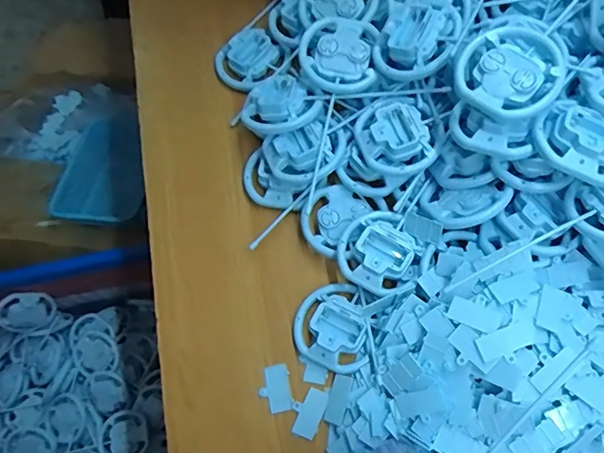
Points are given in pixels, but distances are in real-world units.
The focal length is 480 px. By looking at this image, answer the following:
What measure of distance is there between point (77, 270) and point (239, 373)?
24.74 inches

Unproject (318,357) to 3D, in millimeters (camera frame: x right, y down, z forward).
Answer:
(20, 150, 531)

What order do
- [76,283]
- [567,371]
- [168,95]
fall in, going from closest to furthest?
[567,371] → [168,95] → [76,283]

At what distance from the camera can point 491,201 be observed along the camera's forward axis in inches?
20.25

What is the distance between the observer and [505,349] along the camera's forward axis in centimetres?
45.0

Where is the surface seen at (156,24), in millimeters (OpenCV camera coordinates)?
(-227, -319, 854)

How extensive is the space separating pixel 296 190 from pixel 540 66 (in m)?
0.31

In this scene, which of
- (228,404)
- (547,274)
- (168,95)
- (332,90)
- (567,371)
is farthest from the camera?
(168,95)

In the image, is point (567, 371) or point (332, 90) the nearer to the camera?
point (567, 371)

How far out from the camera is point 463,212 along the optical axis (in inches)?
20.55

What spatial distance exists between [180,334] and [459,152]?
39.6 centimetres

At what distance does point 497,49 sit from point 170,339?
48.8 cm

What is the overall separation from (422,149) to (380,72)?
0.397 ft

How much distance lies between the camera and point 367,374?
51.4 cm

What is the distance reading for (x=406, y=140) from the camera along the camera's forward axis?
21.95 inches

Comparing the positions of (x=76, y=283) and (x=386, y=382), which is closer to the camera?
(x=386, y=382)

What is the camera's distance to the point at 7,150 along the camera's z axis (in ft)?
4.76

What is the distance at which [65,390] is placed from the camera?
106.8cm

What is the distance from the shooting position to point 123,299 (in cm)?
120.1

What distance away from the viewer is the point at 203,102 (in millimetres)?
719

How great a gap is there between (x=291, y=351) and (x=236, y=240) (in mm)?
166

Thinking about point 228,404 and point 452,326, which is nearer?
point 452,326

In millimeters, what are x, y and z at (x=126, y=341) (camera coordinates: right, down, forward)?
(-402, 273, 1144)
